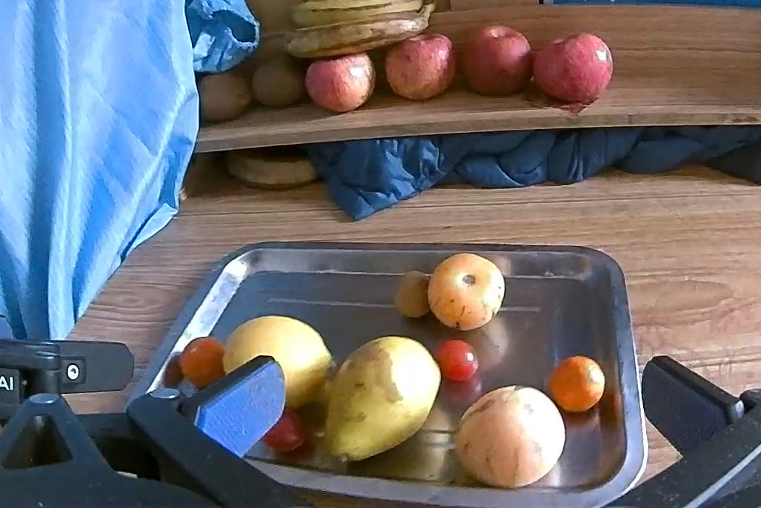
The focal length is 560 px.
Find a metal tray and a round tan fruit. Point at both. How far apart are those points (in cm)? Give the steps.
Metal tray: at (565, 304), depth ≈ 36.4 cm
Round tan fruit: at (466, 287), depth ≈ 33.6 cm
Offset in the image plane ≈ 6.8 cm
Depth offset = 36.4 - 33.6 = 2.8 cm
Total distance = √(offset in the image plane² + depth offset²) = √(6.8² + 2.8²) = 7.4 cm
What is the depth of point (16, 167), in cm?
34.4
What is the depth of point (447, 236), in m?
0.443
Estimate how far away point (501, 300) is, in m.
0.347
